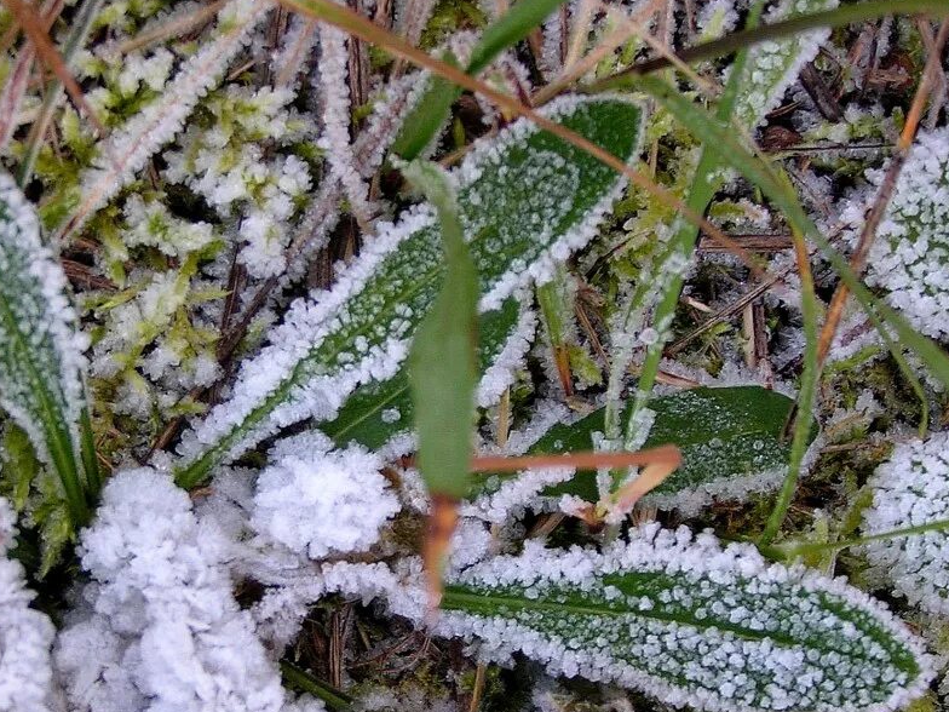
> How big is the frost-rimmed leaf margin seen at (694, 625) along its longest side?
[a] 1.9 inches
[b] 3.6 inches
a
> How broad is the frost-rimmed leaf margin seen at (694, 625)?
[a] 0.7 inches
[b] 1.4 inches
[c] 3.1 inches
a
